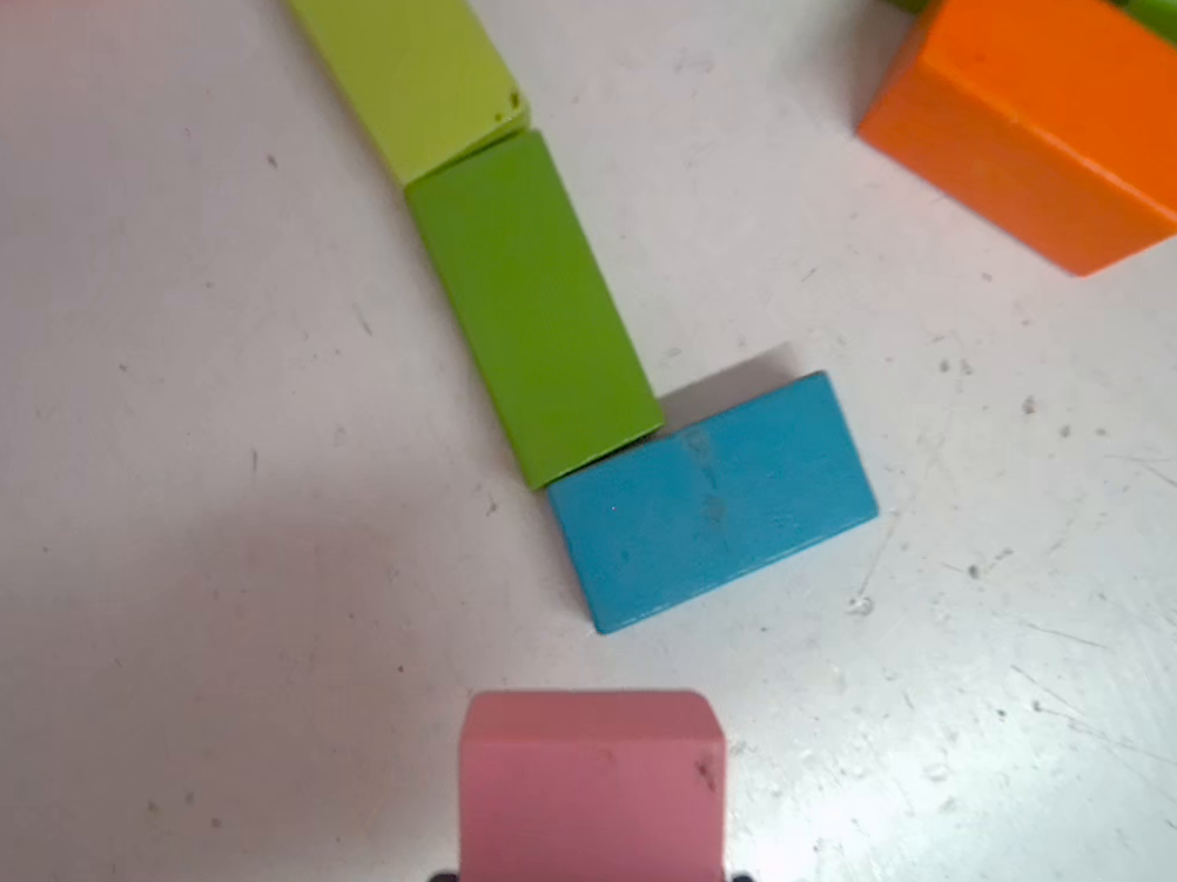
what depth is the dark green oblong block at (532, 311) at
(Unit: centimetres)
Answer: Its depth is about 15.1 cm.
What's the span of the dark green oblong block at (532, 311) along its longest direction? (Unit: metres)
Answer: Somewhere around 0.060 m.
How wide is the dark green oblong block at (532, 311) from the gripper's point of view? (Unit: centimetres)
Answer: Roughly 2.8 cm.
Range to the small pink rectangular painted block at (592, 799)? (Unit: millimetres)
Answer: 84 mm from the camera.
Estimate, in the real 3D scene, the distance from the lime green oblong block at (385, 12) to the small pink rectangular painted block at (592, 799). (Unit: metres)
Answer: That's roughly 0.140 m.
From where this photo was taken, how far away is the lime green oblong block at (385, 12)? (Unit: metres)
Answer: 0.152 m from the camera.
